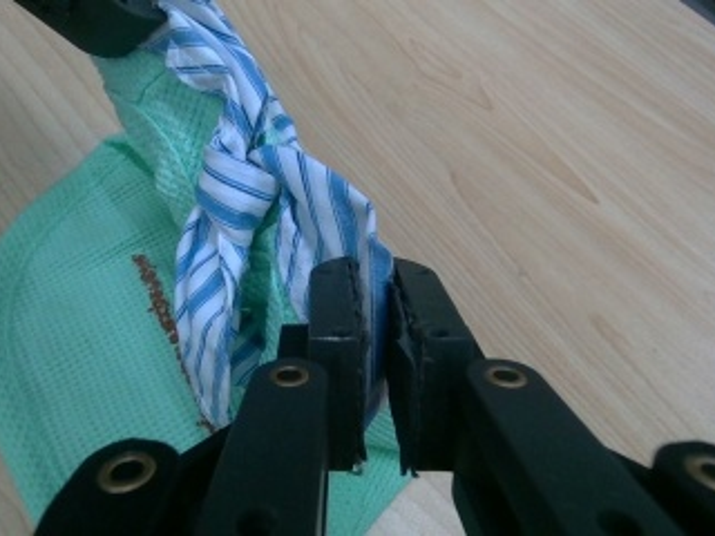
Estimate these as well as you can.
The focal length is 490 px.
The spot at pixel (539, 398) has a depth from the camera of 6.7cm.
The spot at pixel (108, 423) has a depth from the camera of 15.8cm.
The spot at pixel (501, 81) has a depth from the camera of 27.0cm.
